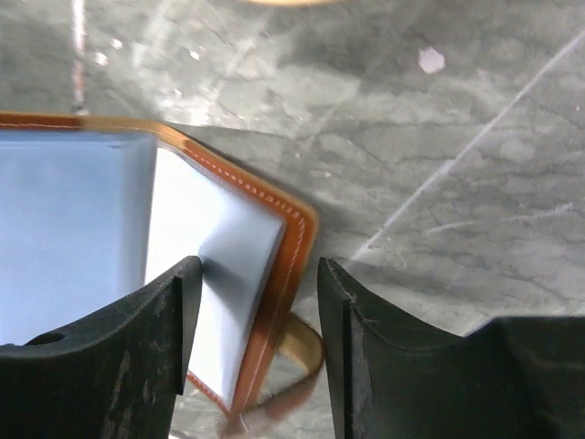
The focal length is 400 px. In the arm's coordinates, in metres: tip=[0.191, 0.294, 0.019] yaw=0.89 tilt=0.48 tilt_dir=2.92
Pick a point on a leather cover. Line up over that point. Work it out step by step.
Leather cover: pixel (269, 336)
Spot straight below the gripper: (259, 267)
Error right in the picture ≈ 0.004 m
Error up in the picture ≈ -0.029 m
Picture right, in the arm's axes = (cos(yaw), sin(yaw)) = (cos(0.89), sin(0.89)) = (0.629, 0.777)
Picture up, in the arm's axes = (-sin(yaw), cos(yaw)) = (-0.777, 0.629)
Move = error right × picture right + error up × picture up = 0.004 × (0.629, 0.777) + (-0.029) × (-0.777, 0.629) = (0.025, -0.015) m
New position = tip + move = (0.191, 0.294) + (0.025, -0.015) = (0.216, 0.279) m
Length of the move = √(0.025² + (-0.015)²) = 0.029 m
Lined up already (within 0.02 m)? 0.029 ≥ 0.02, so no
